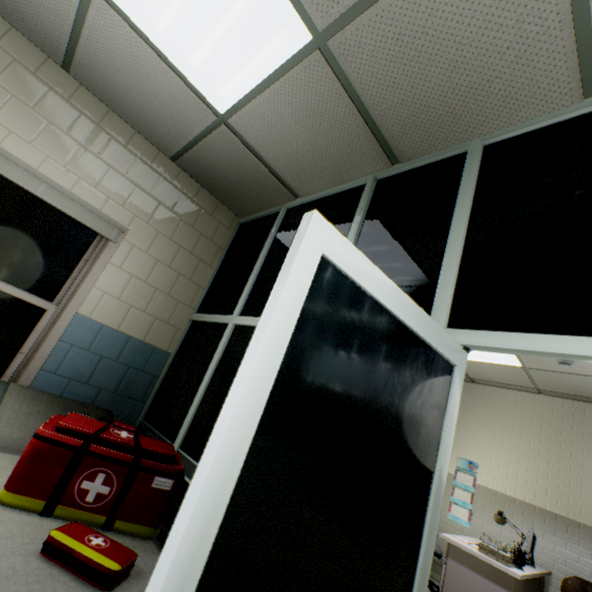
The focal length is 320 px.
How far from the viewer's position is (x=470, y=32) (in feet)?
4.89

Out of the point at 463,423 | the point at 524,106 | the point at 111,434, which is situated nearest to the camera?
the point at 111,434

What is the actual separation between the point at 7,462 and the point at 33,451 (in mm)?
553

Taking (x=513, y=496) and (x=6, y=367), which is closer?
(x=6, y=367)

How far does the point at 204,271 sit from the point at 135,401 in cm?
143

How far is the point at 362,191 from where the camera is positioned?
2460 millimetres

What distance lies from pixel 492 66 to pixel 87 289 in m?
3.10

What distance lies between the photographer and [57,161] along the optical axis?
253 cm

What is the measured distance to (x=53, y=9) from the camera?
6.87ft

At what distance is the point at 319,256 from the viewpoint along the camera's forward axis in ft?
2.91

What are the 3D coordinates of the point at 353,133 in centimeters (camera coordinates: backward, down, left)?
(-217, -110, -39)

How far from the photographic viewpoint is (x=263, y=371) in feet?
2.46

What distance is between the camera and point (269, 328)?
766mm

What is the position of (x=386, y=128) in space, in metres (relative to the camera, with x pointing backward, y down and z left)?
(-2.06, -1.07, -0.58)

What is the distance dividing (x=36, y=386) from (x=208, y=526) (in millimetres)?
2562

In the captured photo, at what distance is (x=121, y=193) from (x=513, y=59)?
9.61 feet

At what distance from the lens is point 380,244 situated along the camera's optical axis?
2.05m

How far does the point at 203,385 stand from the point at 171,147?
7.22 feet

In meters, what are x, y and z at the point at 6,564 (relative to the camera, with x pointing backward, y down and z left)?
(-0.98, 0.84, 0.91)

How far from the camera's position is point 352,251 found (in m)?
0.98

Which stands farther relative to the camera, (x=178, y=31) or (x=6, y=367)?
(x=6, y=367)

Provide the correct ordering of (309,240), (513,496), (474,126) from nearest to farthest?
(309,240) → (474,126) → (513,496)

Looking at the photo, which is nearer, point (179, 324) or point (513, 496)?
point (179, 324)
